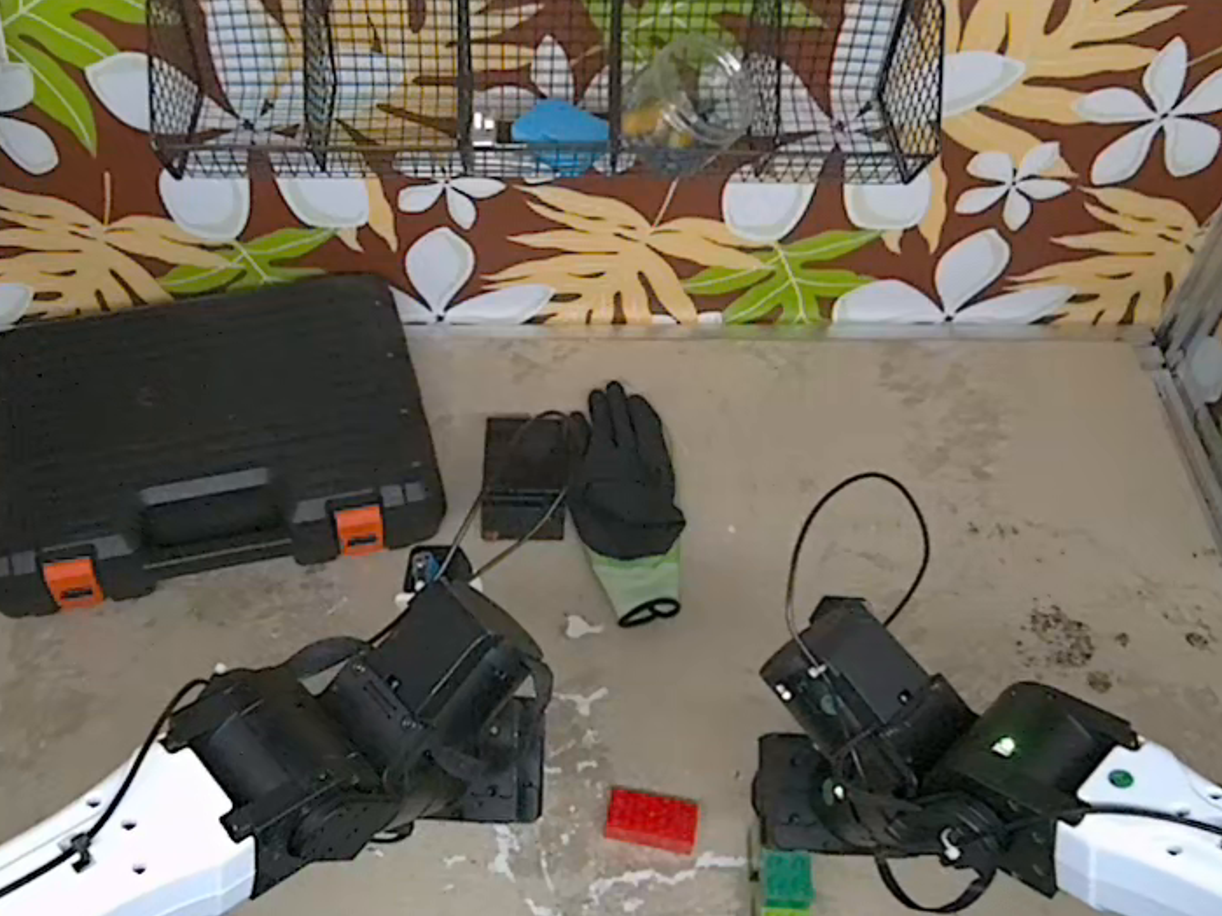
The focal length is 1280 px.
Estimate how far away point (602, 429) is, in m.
1.136
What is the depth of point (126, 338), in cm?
121.1
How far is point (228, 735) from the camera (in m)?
0.532
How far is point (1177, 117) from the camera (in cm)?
108.3
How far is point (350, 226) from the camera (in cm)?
117.1
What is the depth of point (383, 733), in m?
0.568
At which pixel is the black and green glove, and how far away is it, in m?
(626, 514), 1.079 m
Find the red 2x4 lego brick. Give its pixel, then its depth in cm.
(675, 825), 89.7 cm
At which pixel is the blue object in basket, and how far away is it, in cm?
(570, 140), 95.4 cm
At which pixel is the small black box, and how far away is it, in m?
(527, 478), 1.061 m
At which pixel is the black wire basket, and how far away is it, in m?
(350, 34), 0.987 m
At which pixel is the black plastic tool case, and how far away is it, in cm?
(217, 429), 106.6 cm
